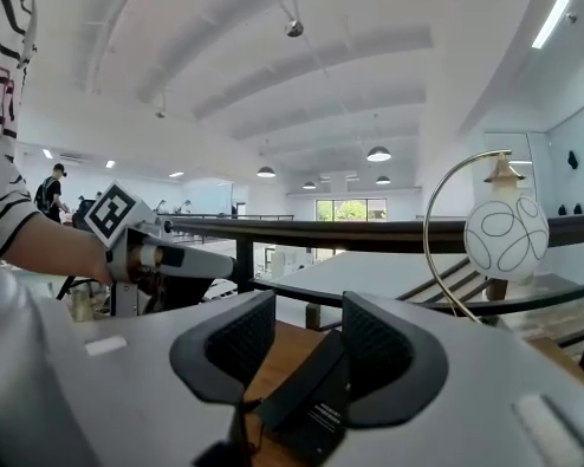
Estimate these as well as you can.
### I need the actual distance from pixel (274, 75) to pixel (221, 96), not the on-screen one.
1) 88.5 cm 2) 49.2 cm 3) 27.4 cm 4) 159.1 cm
4) 159.1 cm

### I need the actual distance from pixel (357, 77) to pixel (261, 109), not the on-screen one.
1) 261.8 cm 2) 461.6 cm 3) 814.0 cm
1) 261.8 cm

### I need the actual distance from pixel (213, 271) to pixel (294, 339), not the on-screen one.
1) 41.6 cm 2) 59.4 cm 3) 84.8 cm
1) 41.6 cm

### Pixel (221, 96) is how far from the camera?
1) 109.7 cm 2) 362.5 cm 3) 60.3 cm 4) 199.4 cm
2) 362.5 cm

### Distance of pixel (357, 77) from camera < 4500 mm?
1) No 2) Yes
2) Yes

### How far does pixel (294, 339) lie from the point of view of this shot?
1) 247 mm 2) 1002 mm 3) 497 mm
3) 497 mm

